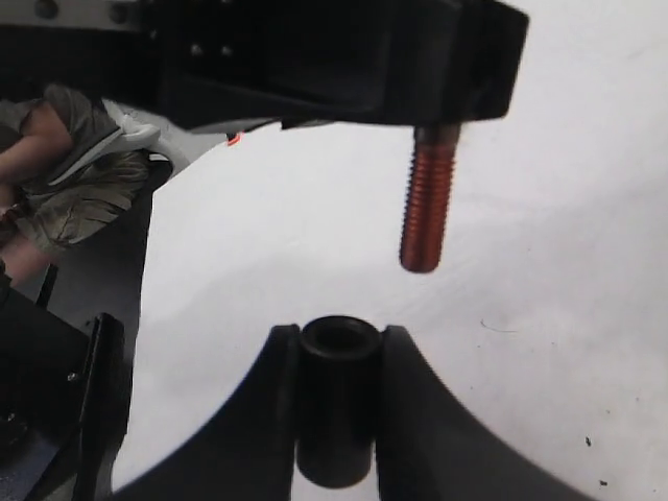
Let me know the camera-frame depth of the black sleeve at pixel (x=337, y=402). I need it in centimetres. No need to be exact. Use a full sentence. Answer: The black sleeve at pixel (x=337, y=402) lies at roughly 11 centimeters from the camera.
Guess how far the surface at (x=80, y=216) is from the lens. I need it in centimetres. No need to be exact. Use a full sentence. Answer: Looking through the camera, the surface at (x=80, y=216) is about 131 centimeters away.
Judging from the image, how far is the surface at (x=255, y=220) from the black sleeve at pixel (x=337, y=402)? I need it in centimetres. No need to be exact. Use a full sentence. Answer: The surface at (x=255, y=220) and the black sleeve at pixel (x=337, y=402) are 39 centimeters apart.
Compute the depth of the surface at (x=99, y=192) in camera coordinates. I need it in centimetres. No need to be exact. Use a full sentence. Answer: Measured from the camera, the surface at (x=99, y=192) is 133 centimeters away.
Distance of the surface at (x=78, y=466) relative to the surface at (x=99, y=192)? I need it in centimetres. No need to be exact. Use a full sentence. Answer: The real-world distance between the surface at (x=99, y=192) and the surface at (x=78, y=466) is approximately 108 centimeters.
